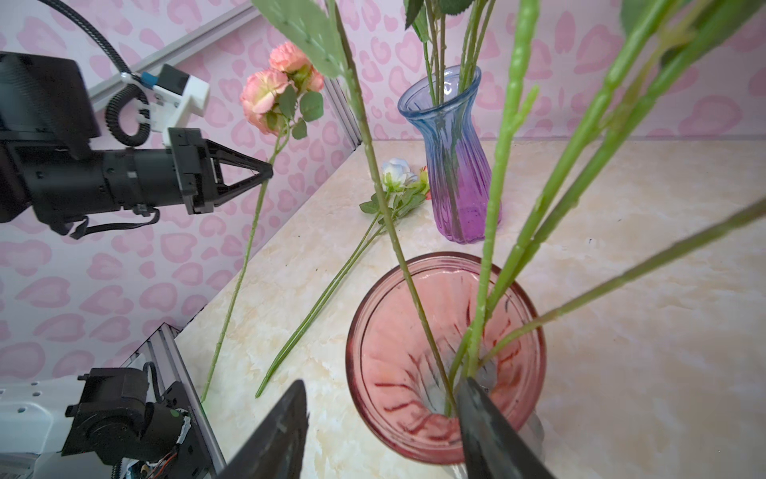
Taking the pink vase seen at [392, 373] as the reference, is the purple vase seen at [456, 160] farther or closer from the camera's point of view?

farther

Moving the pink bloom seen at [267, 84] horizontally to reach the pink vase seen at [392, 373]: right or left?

right

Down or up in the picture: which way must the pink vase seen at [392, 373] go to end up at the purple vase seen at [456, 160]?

up

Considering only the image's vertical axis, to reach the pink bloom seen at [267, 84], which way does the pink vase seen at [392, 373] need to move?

up

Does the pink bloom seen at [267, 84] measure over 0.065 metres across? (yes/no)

no

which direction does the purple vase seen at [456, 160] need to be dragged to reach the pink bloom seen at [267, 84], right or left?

left

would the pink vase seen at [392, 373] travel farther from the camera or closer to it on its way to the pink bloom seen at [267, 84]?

farther

